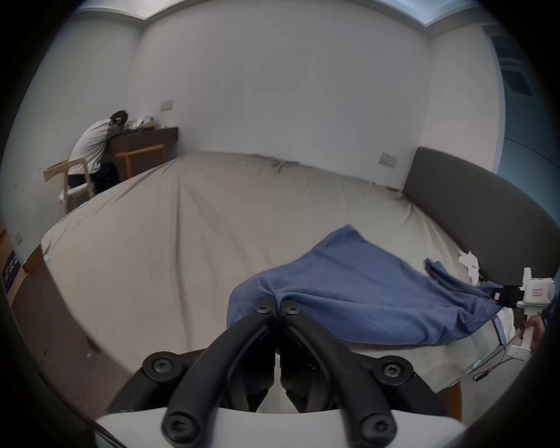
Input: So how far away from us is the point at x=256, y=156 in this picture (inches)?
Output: It's roughly 52.9 in from the lens.
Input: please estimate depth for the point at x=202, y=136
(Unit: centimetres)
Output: 131.2 cm.
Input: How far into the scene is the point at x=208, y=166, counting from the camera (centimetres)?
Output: The depth is 92.9 cm.
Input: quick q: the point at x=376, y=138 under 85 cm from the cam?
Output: No.
